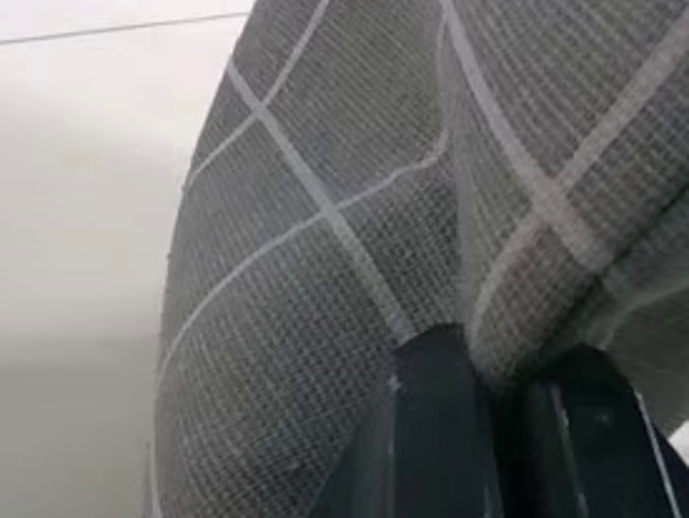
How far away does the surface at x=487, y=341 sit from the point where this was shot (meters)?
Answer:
That's 0.080 meters.
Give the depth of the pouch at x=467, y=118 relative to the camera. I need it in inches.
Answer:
The pouch at x=467, y=118 sits about 3.7 inches away.
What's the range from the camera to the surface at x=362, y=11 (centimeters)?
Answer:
The depth is 13.1 centimeters.
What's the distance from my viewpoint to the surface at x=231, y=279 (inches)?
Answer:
Estimated at 4.9 inches.
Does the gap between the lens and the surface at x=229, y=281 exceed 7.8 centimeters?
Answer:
Yes.
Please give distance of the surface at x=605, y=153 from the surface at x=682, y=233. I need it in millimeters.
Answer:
roughly 8 millimeters
